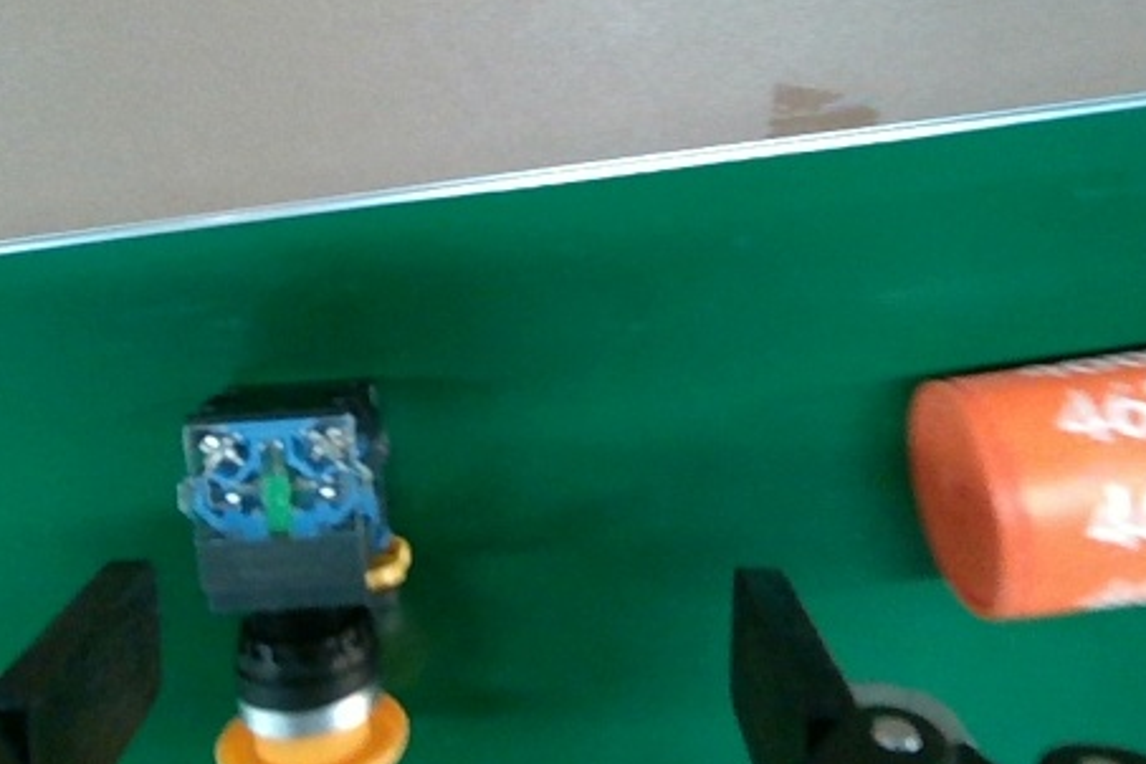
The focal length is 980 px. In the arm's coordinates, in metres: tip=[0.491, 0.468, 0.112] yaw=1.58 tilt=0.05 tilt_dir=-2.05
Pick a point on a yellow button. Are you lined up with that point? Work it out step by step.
Yellow button: pixel (292, 527)
Going straight down, the gripper lands at: (475, 493)
Error right in the image ≈ -0.031 m
Error up in the image ≈ 0.005 m, ignoring height (the point only appears below the landing spot because of the viewpoint)
Image right, in the arm's axes = (cos(yaw), sin(yaw)) = (cos(1.58), sin(1.58)) = (-0.009, 1.000)
Image up, in the arm's axes = (-sin(yaw), cos(yaw)) = (-1.000, -0.009)
Move = error right × image right + error up × image up = -0.031 × (-0.009, 1.000) + 0.005 × (-1.000, -0.009) = (-0.005, -0.031) m
New position = tip + move = (0.491, 0.468) + (-0.005, -0.031) = (0.486, 0.437) m
Distance to move = √((-0.005)² + (-0.031)²) = 0.031 m
Lined up (within 0.02 m)? 0.031 ≥ 0.02, so no
